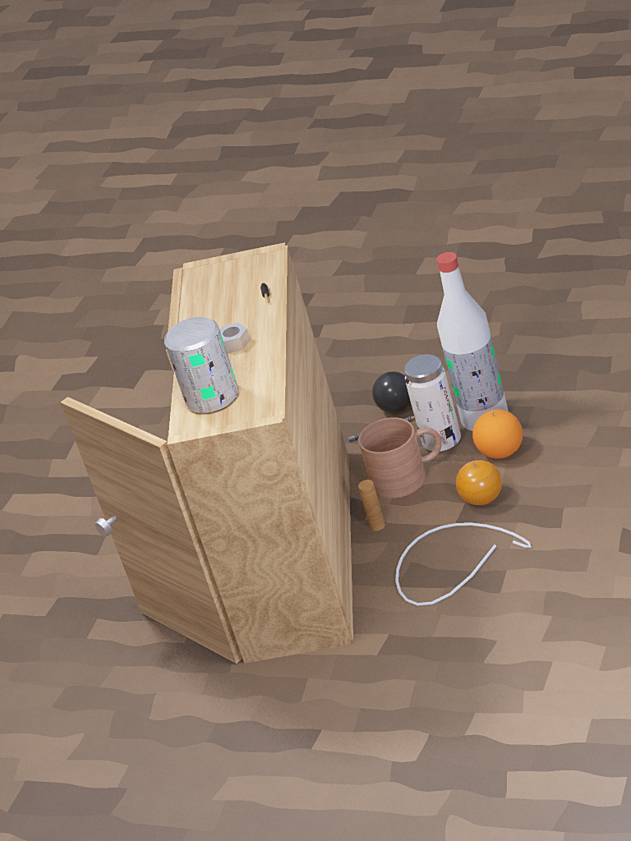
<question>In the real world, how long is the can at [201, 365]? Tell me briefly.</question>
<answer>The estimated length of the can at [201, 365] is 0.13 metres.</answer>
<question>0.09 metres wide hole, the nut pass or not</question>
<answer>yes</answer>
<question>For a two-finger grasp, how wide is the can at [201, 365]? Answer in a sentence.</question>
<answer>The span of the can at [201, 365] from edge to edge is 0.07 metres.</answer>
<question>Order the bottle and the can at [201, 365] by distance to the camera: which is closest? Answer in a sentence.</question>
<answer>In the depth comparison of the bottle and the can at [201, 365], the closer one is the can.</answer>
